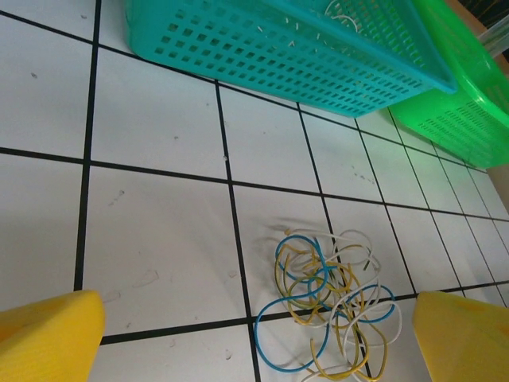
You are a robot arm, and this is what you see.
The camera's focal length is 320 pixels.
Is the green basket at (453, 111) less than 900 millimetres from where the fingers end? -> yes
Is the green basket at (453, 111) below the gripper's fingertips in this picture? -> no
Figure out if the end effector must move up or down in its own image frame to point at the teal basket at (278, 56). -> up
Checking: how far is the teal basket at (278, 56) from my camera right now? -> 250 millimetres
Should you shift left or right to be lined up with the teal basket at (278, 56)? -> right
